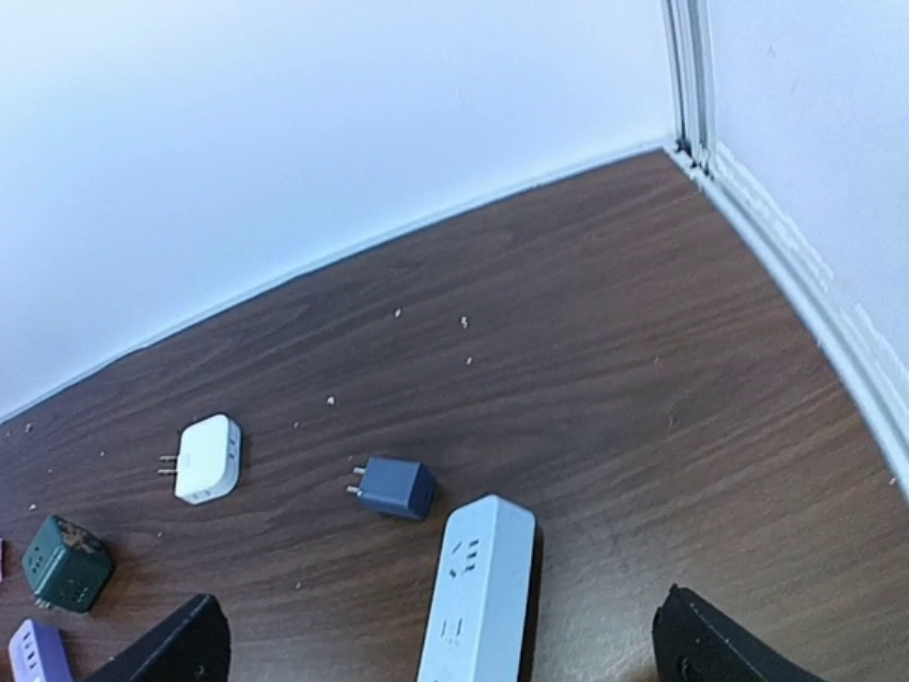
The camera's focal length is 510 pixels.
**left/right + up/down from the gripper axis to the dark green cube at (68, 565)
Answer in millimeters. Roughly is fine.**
290 millimetres left and 185 millimetres down.

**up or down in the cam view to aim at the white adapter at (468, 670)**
Down.

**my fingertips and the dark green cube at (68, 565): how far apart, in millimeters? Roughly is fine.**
376 millimetres.

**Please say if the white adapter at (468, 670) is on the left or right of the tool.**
Right.

